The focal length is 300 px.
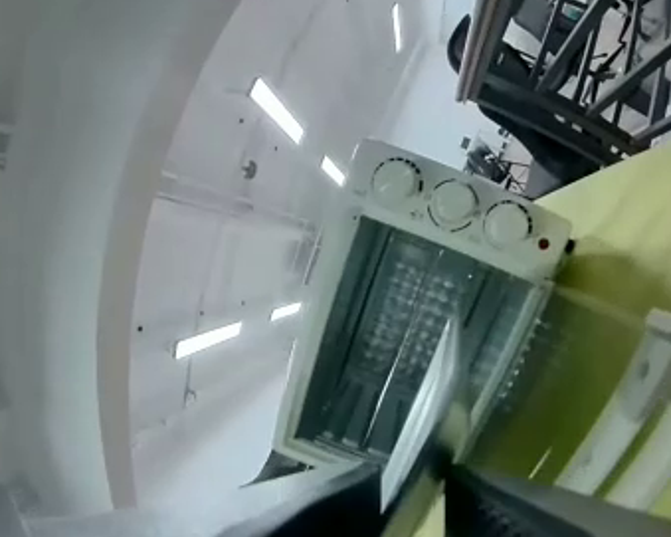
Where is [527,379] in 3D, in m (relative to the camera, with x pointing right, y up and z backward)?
(0.210, -0.120, -0.269)

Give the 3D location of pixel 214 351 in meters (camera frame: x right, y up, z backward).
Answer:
(-1.758, -1.127, -4.193)

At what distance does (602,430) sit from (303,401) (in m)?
0.340

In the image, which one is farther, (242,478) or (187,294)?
(187,294)

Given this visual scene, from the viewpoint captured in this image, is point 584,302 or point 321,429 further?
point 321,429

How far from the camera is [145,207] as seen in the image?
136.6 centimetres

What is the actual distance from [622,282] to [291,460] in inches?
37.74

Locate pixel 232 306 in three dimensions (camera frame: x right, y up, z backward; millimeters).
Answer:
(-1547, -528, -4515)

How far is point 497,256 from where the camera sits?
0.946ft

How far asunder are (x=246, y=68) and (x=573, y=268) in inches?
150.35

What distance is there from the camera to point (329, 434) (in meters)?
0.409

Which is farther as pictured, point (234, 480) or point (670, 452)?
point (234, 480)

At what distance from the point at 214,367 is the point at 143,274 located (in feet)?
6.168

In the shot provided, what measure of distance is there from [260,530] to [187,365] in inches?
166.48

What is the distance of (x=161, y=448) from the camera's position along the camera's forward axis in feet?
9.884

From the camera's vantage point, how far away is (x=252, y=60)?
3.135m

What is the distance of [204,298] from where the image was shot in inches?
154.11

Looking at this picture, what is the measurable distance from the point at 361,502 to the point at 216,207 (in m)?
3.900

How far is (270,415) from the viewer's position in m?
4.288

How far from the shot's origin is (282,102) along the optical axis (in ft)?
10.279

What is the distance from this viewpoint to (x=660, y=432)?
88 millimetres

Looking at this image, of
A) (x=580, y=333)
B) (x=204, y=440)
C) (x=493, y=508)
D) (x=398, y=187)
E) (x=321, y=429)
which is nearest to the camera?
(x=493, y=508)

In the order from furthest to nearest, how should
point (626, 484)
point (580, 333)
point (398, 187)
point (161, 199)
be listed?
point (161, 199) > point (398, 187) > point (580, 333) > point (626, 484)
